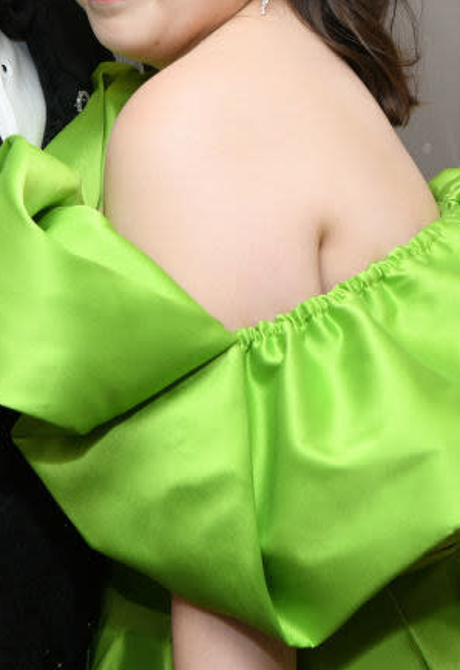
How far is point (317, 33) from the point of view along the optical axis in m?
1.27

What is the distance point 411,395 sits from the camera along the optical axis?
1.00 meters

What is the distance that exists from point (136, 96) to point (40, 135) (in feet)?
1.08

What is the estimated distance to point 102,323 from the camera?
953 millimetres

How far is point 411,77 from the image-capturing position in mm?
1910

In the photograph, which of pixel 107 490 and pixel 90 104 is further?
pixel 90 104

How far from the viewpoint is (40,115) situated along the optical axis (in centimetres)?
141

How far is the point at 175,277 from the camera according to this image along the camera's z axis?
1.04m

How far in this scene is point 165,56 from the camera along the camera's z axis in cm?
124

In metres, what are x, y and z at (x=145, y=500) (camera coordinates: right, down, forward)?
(-0.06, 0.12, 0.99)

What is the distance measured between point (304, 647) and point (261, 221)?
1.08 ft

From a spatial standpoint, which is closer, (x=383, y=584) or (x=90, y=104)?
(x=383, y=584)

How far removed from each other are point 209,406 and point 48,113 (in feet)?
1.77

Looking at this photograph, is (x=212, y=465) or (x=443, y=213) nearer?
(x=212, y=465)

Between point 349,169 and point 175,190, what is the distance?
15 centimetres

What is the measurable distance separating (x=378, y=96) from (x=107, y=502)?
1.75ft

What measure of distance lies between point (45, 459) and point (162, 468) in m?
0.11

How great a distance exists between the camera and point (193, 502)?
3.20 ft

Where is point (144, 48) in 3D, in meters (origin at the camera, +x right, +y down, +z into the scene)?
(-0.08, -0.26, 1.21)

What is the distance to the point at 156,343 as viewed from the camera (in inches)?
37.7

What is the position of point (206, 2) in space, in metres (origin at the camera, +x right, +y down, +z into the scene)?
(-0.02, -0.30, 1.20)
